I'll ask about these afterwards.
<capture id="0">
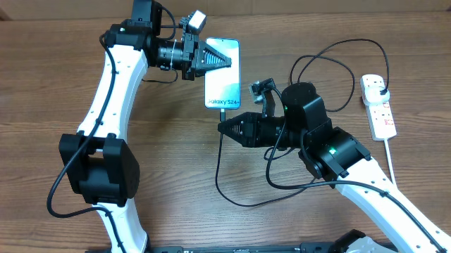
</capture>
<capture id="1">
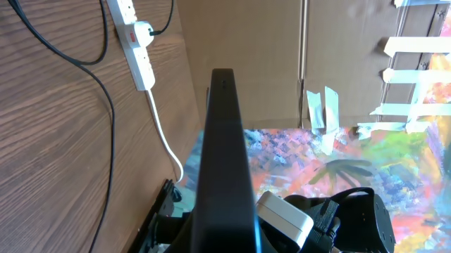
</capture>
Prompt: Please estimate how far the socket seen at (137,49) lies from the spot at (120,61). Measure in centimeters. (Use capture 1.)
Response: The straight-line distance between the socket seen at (137,49) and the spot at (120,61) is 4.8cm.

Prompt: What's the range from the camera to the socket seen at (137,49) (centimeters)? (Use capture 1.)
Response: The camera sees the socket seen at (137,49) at a depth of 50.9cm.

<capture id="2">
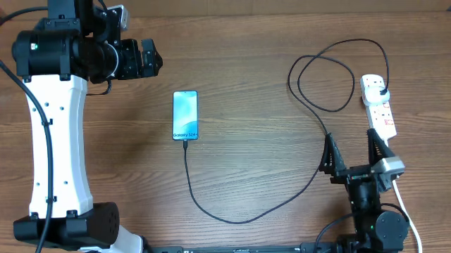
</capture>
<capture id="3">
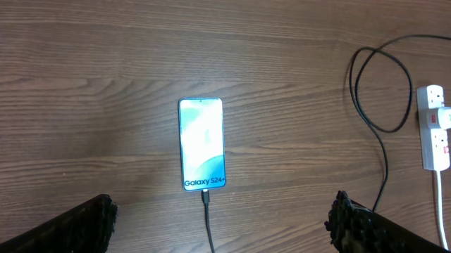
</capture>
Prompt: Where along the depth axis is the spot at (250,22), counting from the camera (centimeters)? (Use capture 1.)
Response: The spot at (250,22) sits 81.1cm from the camera.

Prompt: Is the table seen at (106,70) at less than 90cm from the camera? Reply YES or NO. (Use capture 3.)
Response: YES.

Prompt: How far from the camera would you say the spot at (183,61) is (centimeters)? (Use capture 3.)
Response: From where the picture was taken, the spot at (183,61) is about 40.3cm away.

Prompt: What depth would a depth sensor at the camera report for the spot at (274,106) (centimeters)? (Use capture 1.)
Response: The spot at (274,106) is at a depth of 95.7cm.

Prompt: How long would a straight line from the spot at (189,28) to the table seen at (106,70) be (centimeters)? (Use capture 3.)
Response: As the crow flies, the spot at (189,28) to the table seen at (106,70) is 15.8cm.

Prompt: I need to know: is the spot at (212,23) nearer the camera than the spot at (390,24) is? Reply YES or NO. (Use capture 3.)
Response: YES.

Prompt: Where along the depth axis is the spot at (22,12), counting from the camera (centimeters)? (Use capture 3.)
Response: The image puts the spot at (22,12) at a depth of 33.8cm.

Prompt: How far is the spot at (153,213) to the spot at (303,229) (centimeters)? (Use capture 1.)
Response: Going straight from the spot at (153,213) to the spot at (303,229) covers 51.2cm.

